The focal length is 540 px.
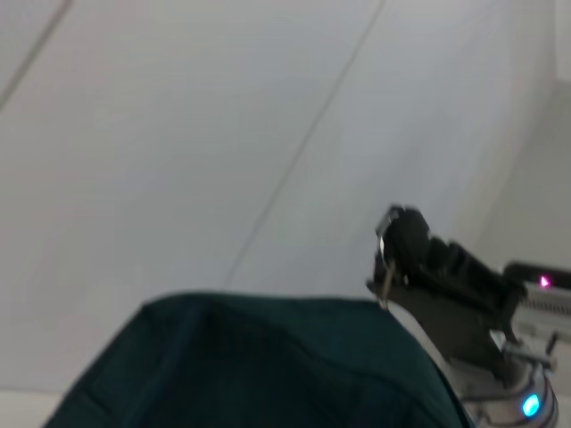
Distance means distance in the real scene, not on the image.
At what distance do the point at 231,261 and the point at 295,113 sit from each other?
0.667 feet

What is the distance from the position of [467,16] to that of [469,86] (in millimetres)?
161

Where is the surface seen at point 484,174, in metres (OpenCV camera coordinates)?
(0.518, -0.107, 1.385)

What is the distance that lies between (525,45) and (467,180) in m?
0.33

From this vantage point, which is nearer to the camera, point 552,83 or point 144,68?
point 144,68

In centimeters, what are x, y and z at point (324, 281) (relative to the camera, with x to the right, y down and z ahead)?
(7.4, 10.9, 91.4)

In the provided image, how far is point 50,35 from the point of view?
410 mm

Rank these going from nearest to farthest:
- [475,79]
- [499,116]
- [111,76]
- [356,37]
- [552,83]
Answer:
[111,76], [356,37], [475,79], [499,116], [552,83]

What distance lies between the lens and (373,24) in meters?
0.73

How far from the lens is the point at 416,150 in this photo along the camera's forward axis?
98.9cm

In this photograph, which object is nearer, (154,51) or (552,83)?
(154,51)

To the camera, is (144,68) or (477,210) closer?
(144,68)

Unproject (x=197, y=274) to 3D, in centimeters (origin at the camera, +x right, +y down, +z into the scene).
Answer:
(-9.9, 6.9, 65.2)

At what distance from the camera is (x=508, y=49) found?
46.08 inches

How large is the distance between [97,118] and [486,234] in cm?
132.9

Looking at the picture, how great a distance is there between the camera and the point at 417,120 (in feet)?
3.11

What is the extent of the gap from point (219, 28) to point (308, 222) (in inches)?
13.50

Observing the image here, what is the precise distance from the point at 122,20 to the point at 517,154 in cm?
137.0

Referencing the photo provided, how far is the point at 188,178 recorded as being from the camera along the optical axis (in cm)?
57.5

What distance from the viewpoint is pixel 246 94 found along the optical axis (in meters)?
0.59

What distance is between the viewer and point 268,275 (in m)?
0.77

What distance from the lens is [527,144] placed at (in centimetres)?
158.7

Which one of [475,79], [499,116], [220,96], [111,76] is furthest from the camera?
[499,116]
